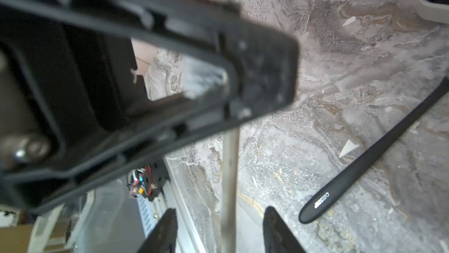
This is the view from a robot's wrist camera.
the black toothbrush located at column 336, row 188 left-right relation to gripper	right
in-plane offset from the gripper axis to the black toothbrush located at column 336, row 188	right: 10.7 cm and down: 5.4 cm
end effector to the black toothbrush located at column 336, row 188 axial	6.9 cm
